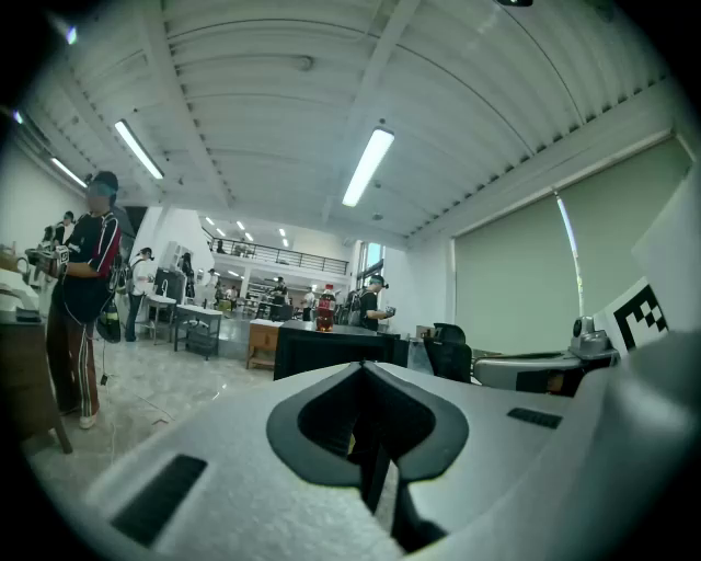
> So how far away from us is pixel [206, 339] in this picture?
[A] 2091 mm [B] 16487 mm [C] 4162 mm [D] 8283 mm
A
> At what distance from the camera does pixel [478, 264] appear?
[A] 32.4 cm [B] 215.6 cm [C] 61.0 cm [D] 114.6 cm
B
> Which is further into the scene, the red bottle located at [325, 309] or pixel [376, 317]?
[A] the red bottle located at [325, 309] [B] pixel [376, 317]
B
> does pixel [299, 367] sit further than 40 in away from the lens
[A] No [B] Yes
A
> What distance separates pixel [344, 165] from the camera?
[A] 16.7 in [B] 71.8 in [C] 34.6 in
B
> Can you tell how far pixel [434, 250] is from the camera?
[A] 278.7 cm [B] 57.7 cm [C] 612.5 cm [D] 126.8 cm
A
